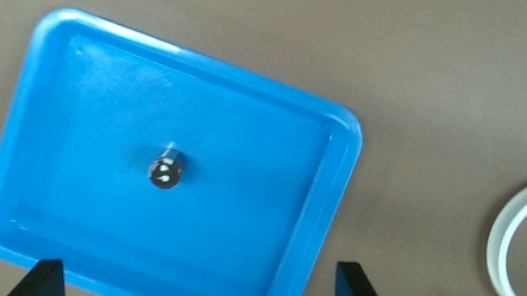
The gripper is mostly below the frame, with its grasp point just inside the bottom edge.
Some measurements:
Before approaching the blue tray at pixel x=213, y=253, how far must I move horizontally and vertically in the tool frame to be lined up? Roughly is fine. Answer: left 6 mm / down 116 mm
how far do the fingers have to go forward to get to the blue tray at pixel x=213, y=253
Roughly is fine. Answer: approximately 317 mm
